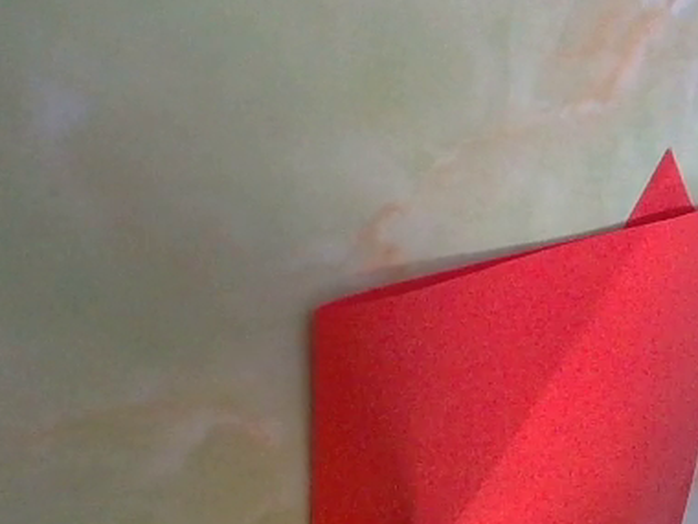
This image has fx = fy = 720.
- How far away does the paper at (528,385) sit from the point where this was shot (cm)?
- roughly 10.1 centimeters
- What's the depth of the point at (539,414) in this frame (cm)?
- roughly 10.4 centimeters
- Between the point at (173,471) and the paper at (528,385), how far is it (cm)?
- roughly 5.4 centimeters
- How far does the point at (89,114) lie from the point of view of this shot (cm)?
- roughly 5.6 centimeters
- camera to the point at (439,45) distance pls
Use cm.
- roughly 7.6 centimeters
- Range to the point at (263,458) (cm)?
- roughly 7.3 centimeters
